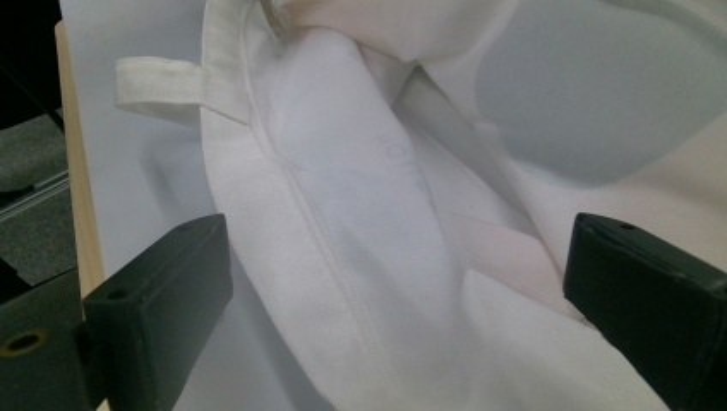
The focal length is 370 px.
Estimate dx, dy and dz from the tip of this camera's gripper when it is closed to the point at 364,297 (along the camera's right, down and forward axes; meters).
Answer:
(-0.008, 0.026, 0.017)

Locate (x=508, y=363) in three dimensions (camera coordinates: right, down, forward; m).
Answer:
(0.054, 0.060, 0.138)

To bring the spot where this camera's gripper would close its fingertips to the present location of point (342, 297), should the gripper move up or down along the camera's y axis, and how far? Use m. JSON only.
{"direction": "down", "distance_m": 0.025}

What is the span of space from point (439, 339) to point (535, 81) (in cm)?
13.1

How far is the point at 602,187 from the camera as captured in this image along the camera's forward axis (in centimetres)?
15.8

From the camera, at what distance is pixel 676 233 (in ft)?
0.461

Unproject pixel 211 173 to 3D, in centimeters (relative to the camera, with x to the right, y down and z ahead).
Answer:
(-6.5, -1.3, 16.0)

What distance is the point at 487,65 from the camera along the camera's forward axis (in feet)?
0.650

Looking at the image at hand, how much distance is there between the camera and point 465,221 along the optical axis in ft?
0.621

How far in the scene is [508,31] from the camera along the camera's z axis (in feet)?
0.615

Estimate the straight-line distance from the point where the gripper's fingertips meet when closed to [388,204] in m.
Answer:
0.034

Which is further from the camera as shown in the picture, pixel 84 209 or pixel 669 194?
pixel 84 209

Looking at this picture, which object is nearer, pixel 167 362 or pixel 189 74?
pixel 167 362

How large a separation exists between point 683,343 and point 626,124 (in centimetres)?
11.6

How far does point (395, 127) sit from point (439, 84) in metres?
0.072

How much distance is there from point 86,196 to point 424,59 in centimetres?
24.7

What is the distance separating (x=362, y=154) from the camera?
165mm

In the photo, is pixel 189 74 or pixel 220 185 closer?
pixel 220 185

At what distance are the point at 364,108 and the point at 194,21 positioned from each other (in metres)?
0.286

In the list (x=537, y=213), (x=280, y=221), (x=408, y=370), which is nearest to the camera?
(x=408, y=370)

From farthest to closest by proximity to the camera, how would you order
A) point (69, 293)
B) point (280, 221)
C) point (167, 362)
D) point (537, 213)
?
point (69, 293) → point (537, 213) → point (280, 221) → point (167, 362)

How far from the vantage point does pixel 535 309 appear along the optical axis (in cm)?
15.0

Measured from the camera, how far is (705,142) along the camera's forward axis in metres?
0.132

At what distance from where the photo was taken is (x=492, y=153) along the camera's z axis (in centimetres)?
20.3

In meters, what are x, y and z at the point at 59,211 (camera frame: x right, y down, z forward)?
(-0.957, 0.021, 1.164)

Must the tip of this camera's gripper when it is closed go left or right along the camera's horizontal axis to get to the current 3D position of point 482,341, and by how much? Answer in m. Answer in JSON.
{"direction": "right", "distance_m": 0.036}

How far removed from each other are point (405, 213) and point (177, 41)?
0.328m
